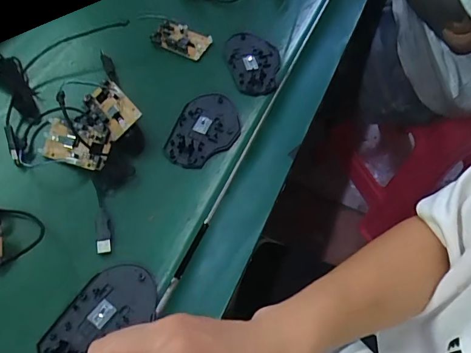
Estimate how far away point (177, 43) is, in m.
0.523
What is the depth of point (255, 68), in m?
0.497
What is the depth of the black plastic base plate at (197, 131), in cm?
44.9
